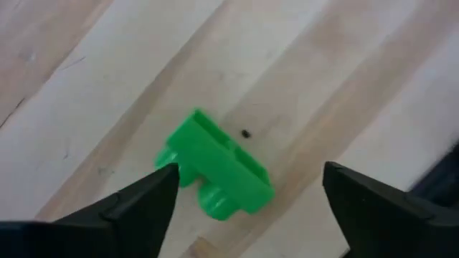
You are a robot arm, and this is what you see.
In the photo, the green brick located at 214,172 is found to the left of the gripper.
